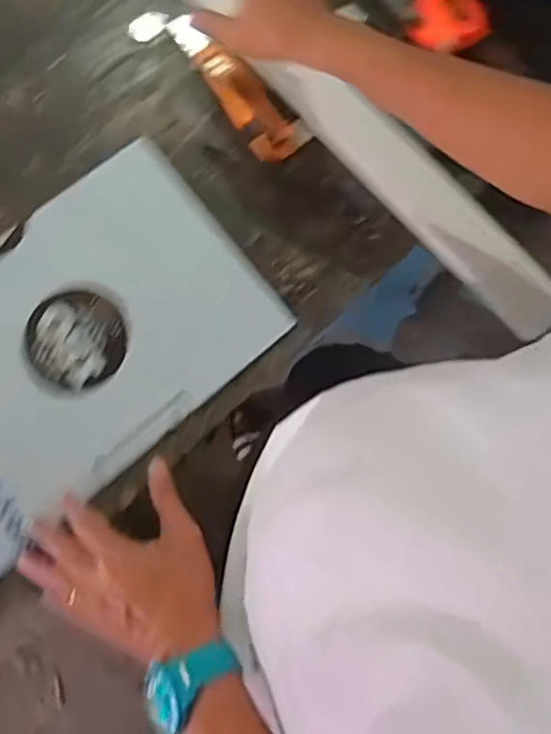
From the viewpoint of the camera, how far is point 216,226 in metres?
0.629

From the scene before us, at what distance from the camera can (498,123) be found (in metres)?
0.452

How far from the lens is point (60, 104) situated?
2.060ft

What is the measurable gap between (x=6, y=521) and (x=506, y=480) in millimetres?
452

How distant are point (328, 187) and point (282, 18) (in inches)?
8.15

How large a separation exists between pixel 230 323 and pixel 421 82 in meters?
0.279

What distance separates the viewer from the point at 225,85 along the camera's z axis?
2.023 feet

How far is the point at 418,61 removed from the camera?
18.42 inches

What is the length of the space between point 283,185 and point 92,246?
201 millimetres

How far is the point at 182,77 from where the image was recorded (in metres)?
0.631

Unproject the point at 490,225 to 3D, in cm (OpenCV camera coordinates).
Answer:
(20.1, -14.4, 62.9)

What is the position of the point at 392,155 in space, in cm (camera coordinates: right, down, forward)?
(11.6, -21.8, 63.4)

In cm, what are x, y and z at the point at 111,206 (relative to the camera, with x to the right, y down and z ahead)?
(-16.1, -16.2, 60.7)

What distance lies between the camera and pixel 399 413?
0.406 metres

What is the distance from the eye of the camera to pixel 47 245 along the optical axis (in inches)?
23.71

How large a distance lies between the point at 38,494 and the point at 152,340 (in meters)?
0.164

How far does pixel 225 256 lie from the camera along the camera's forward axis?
2.057ft

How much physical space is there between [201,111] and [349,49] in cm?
21.5

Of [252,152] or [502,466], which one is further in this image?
[252,152]
